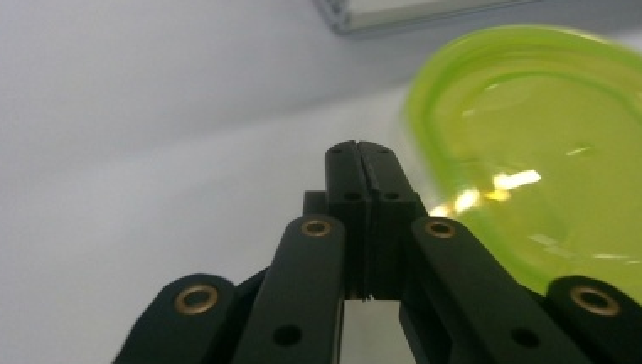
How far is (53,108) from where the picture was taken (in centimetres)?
16.9

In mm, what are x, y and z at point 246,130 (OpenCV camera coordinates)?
(-34, -24, 172)

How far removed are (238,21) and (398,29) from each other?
0.307 feet

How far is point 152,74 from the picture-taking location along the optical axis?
0.606 feet

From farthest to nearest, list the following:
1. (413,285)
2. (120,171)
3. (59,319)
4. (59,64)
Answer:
(59,64), (120,171), (59,319), (413,285)

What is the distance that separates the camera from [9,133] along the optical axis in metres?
0.161

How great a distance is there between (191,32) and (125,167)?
0.088 meters

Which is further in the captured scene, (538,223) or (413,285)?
(538,223)

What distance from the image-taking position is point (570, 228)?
15.7 centimetres

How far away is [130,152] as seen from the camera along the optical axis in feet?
0.529

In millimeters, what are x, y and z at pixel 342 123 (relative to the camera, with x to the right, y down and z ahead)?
(11, -28, 178)

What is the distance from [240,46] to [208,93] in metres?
0.037

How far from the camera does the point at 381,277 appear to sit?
3.39 inches

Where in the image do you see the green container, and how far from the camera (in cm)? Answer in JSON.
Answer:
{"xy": [563, 157], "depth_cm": 17.4}

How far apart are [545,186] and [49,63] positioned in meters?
0.245

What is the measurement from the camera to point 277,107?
0.180 metres

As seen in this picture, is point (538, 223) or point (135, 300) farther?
point (538, 223)

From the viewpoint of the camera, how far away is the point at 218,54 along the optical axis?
0.638 feet
